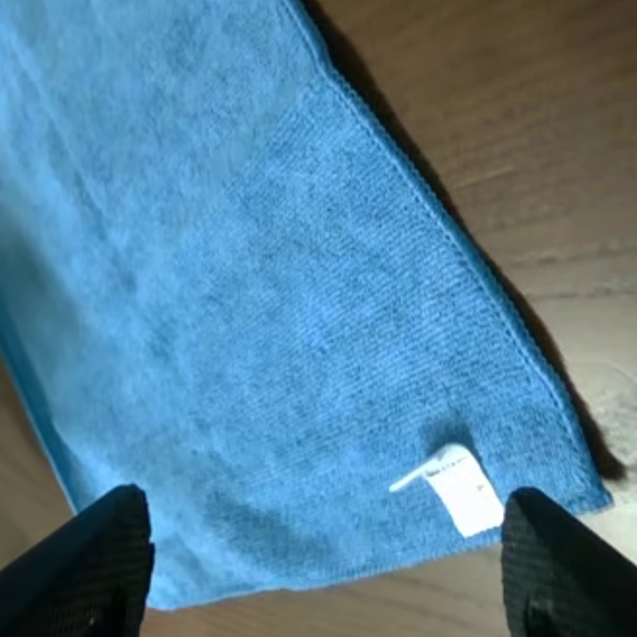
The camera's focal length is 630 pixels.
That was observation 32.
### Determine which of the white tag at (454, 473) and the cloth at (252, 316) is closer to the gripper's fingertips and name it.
The white tag.

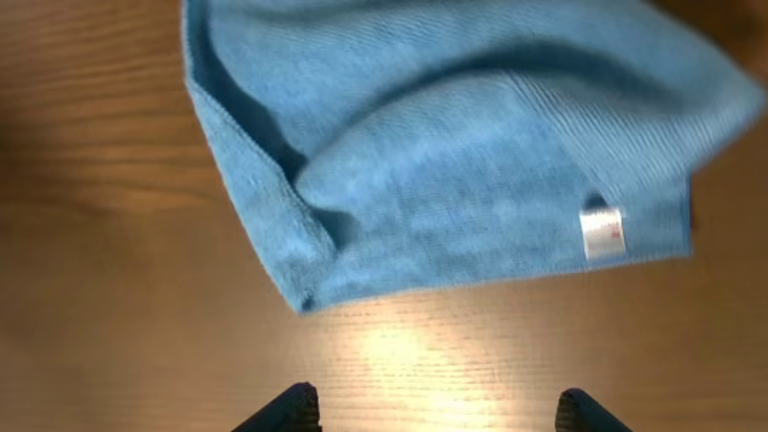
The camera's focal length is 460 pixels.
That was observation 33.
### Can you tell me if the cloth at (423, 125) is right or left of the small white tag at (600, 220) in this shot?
Left.

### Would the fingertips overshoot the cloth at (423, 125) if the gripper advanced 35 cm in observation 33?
Yes.

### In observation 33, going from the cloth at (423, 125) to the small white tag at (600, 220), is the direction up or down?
Down.

